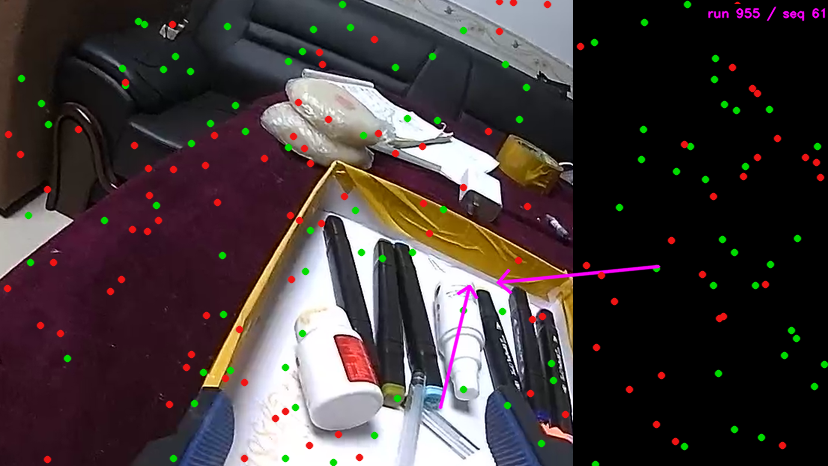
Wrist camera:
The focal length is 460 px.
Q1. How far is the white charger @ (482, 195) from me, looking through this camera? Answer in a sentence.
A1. It's roughly 17.9 in from the lens.

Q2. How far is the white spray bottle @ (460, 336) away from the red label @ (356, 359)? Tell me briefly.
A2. Roughly 3.4 in in a straight line.

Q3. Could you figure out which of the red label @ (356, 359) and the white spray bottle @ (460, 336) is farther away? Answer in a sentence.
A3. The white spray bottle sits farther back.

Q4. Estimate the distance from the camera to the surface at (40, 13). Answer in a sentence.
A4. The camera is 38.1 in from the surface at (40, 13).

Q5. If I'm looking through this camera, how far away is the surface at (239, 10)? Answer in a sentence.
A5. That's 58.4 in.

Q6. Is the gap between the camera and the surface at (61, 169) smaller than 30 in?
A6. no

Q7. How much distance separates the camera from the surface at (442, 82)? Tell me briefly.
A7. Somewhere near 56.2 in.

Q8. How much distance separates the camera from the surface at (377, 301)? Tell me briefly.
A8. Somewhere near 10.8 in.

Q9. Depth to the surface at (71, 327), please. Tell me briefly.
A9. Roughly 7.7 in from the viewpoint.

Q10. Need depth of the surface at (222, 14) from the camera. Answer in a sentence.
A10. I'd estimate 58.5 in.

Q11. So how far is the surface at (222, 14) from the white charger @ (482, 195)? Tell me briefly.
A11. 52.5 in

